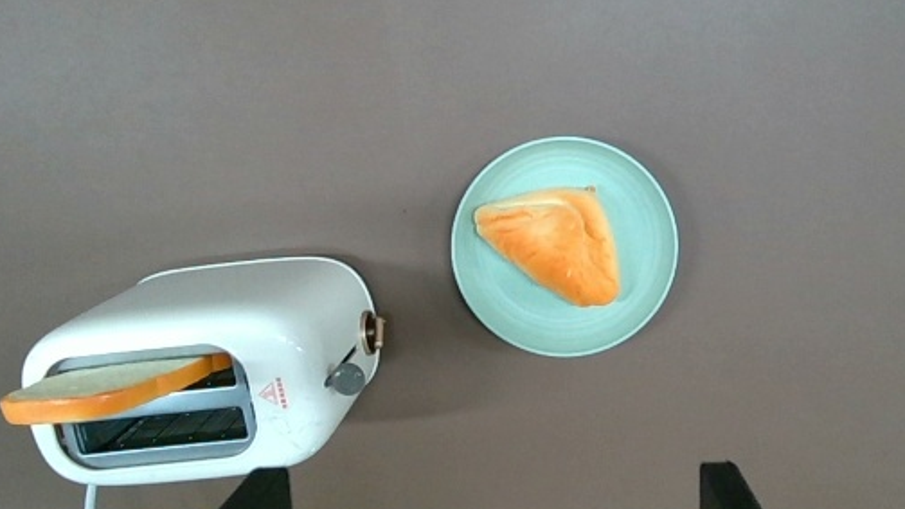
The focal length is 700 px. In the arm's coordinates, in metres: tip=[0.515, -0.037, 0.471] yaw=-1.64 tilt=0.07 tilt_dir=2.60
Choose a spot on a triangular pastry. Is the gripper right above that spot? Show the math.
Triangular pastry: pixel (551, 232)
Where the gripper would land: (555, 178)
Gap right in the image ≈ -0.003 m
Gap up in the image ≈ -0.041 m
Image right, in the arm's axes = (cos(yaw), sin(yaw)) = (cos(-1.64), sin(-1.64)) = (-0.069, -0.998)
Image up, in the arm's axes = (-sin(yaw), cos(yaw)) = (0.998, -0.069)
Move = gap right × image right + gap up × image up = -0.003 × (-0.069, -0.998) + (-0.041) × (0.998, -0.069) = (-0.041, 0.006) m
Goal = tip + move = (0.515, -0.037) + (-0.041, 0.006) = (0.474, -0.031) m
Distance to move = √((-0.041)² + 0.006²) = 0.041 m
Lined up (within 0.02 m)? 0.041 ≥ 0.02, so no
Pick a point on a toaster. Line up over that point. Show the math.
Toaster: pixel (292, 328)
Where the gripper would land: (555, 178)
Gap right in the image ≈ -0.187 m
Gap up in the image ≈ -0.086 m
Image right, in the arm's axes = (cos(yaw), sin(yaw)) = (cos(-1.64), sin(-1.64)) = (-0.069, -0.998)
Image up, in the arm's axes = (-sin(yaw), cos(yaw)) = (0.998, -0.069)
Move = gap right × image right + gap up × image up = -0.187 × (-0.069, -0.998) + (-0.086) × (0.998, -0.069) = (-0.073, 0.193) m
Goal = tip + move = (0.515, -0.037) + (-0.073, 0.193) = (0.442, 0.156) m
Distance to move = √((-0.073)² + 0.193²) = 0.206 m
Lined up already (within 0.02 m)? 0.206 ≥ 0.02, so no
